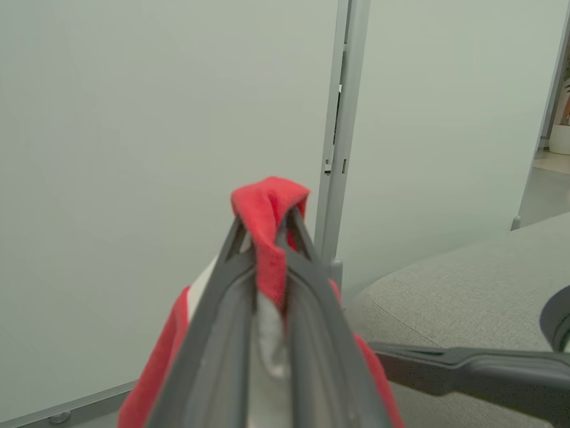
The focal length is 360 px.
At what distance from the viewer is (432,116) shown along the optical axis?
96.8 centimetres

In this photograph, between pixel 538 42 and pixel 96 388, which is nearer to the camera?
pixel 96 388

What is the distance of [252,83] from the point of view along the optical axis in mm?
639

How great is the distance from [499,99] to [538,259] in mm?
628

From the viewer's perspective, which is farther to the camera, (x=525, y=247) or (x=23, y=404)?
(x=525, y=247)

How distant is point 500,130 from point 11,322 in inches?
54.34

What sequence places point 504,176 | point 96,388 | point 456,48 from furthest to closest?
point 504,176, point 456,48, point 96,388

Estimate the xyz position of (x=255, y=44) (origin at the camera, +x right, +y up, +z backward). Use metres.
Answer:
(-0.051, 0.305, -0.618)

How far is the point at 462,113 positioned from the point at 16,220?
1.10 meters

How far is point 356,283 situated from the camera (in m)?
1.01

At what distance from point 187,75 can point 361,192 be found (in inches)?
20.44

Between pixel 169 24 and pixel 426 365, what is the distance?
0.57m

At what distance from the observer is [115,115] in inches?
20.51

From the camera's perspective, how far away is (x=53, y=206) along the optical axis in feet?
1.68

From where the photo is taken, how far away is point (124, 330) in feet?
2.14

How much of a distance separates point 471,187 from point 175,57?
102.9cm

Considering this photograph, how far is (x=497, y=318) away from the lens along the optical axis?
529 millimetres

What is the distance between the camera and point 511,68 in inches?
43.81

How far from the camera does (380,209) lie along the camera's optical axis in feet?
3.19

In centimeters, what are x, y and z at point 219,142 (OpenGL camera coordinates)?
(-11.9, 13.2, -64.1)

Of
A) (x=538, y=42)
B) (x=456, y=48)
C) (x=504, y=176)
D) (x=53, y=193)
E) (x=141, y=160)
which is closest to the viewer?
(x=53, y=193)

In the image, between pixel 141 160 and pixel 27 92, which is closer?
pixel 27 92

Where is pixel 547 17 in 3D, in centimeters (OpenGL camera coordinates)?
(85.3, 63.4, -114.0)
